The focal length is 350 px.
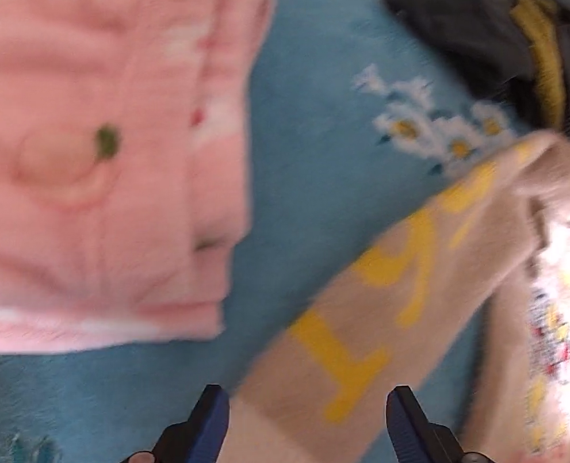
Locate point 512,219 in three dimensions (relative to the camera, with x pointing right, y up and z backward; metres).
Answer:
(0.186, 0.017, -0.251)

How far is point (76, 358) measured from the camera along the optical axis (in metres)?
0.139

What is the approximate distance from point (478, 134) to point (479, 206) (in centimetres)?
12.6

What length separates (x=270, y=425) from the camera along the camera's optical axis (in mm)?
153

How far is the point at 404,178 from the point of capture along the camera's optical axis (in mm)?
254

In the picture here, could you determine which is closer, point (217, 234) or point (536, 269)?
point (217, 234)

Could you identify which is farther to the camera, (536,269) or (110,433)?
(536,269)

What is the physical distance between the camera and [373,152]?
247 millimetres

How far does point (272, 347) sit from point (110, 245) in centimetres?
10.1

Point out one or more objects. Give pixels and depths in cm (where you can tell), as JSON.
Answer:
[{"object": "teal floral bedspread", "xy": [309, 67], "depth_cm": 24.6}, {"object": "folded pink garment", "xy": [39, 136]}]

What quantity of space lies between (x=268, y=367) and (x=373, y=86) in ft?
0.740

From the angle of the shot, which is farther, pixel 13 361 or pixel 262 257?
pixel 262 257

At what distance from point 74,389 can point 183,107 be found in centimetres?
13.3

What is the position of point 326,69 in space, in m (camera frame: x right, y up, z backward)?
(0.030, 0.126, -0.252)

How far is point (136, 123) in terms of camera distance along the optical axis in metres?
0.113

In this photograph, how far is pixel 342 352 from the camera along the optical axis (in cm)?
17.5

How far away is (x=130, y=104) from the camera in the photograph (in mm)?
114

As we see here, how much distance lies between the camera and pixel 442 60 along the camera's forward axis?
315 mm
